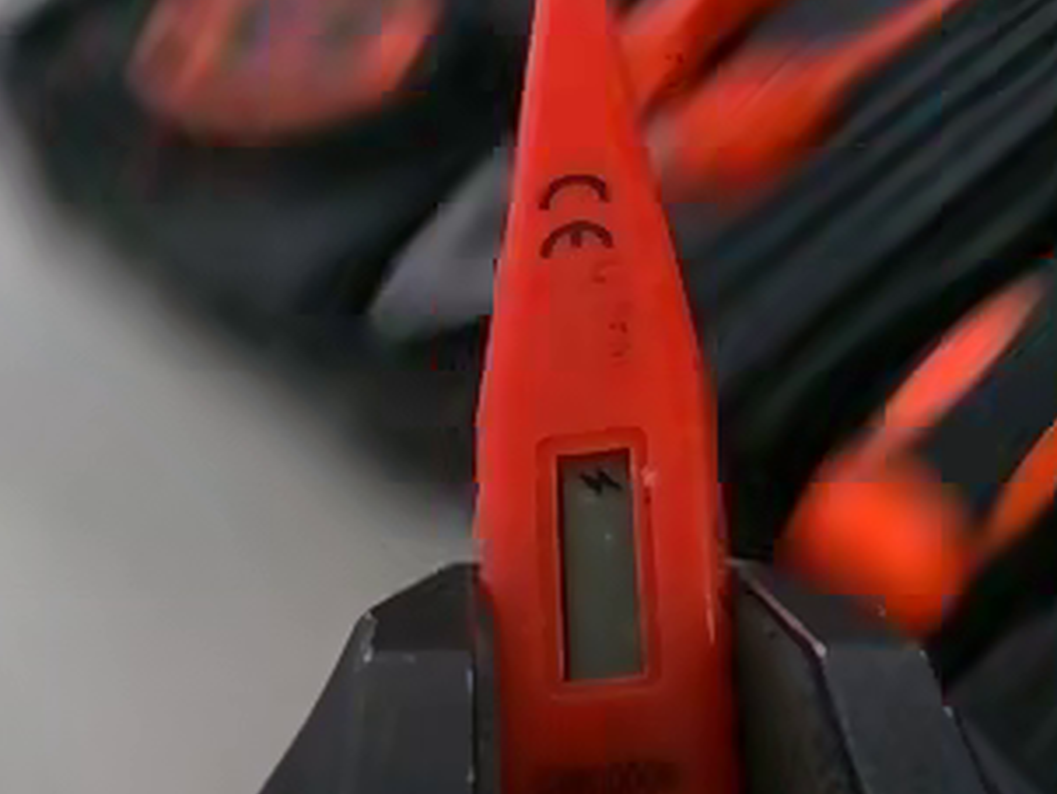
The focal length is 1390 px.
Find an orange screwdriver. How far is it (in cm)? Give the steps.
Position in the image: (596, 575)
Endpoints: (482, 571), (727, 560)
Apparent size = √((727 - 482)² + (571 - 560)²) = 245 px
Real size ≈ 1.6 cm
Distance from the camera = focal length × real size / apparent size = 1390 × 1.6 / 245 = 9.1 cm
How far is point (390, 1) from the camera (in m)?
0.21
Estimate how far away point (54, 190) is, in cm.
19.7
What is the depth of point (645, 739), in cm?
8.5
